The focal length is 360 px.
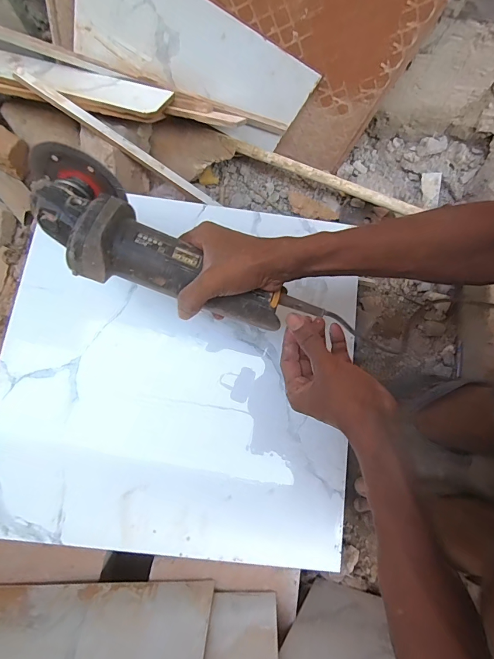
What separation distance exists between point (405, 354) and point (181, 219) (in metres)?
0.431

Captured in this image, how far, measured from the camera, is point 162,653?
39.9 cm

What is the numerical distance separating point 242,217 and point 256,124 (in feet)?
0.530

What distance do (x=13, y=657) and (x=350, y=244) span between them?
0.540 m

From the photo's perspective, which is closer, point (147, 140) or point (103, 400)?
point (103, 400)

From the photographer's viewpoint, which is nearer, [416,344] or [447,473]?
[447,473]

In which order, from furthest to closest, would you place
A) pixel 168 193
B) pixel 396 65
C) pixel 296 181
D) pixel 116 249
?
pixel 296 181 → pixel 168 193 → pixel 396 65 → pixel 116 249

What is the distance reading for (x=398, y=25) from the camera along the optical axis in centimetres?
43.9

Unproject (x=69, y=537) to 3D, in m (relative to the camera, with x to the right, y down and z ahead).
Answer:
(-0.221, 0.258, 0.477)

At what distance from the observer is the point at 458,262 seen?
318 millimetres

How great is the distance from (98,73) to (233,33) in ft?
0.697

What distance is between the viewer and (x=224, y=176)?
67.8 cm

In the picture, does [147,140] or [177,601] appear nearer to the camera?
[177,601]

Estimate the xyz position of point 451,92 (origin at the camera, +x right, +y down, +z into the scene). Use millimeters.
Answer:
(320, -371, 530)

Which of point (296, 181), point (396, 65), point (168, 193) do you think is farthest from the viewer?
point (296, 181)

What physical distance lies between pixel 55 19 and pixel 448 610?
785mm

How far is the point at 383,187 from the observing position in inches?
24.65

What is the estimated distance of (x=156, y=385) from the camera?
1.698 ft

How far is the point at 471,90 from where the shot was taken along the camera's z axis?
1.708 feet

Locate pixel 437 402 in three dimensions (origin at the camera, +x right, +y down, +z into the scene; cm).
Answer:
(28.0, 10.4, 51.7)

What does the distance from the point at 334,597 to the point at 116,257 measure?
1.722 feet

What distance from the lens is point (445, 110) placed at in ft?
1.841

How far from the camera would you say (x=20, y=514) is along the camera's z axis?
484 mm
